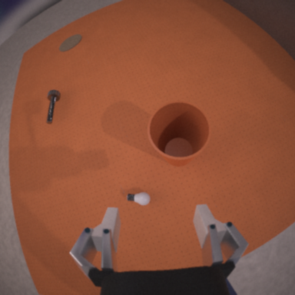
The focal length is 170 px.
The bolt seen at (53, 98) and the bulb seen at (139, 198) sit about 0.350 metres from each other.
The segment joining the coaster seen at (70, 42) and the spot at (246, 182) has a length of 0.716 metres.
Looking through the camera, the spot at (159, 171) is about 0.312 metres away.
